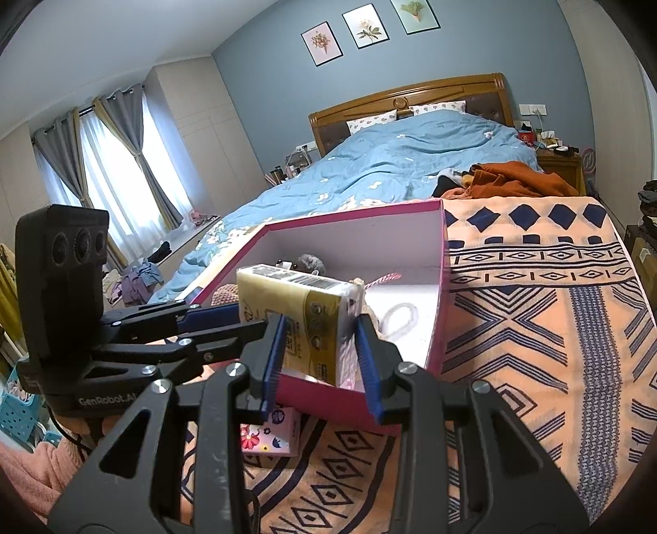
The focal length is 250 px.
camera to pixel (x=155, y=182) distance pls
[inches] 83.9 inches.
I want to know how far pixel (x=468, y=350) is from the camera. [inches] 8.5 inches.
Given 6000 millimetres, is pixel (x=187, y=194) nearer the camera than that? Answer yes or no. Yes.
